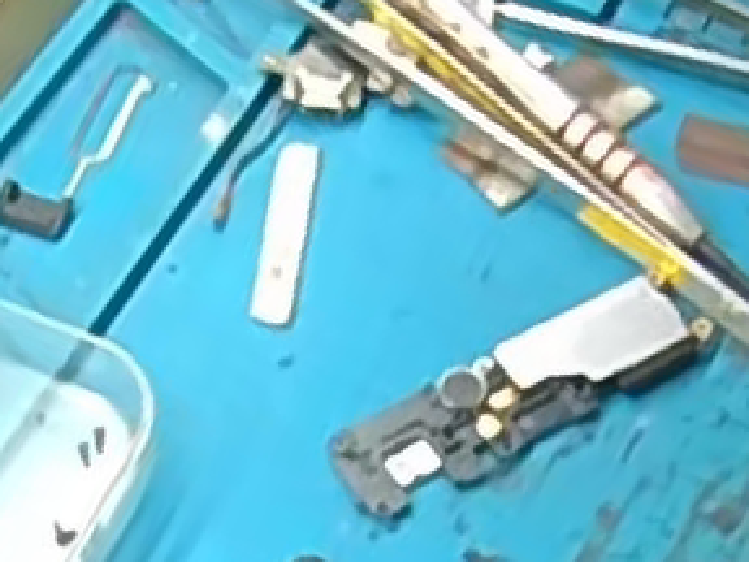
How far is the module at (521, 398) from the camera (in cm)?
27.0
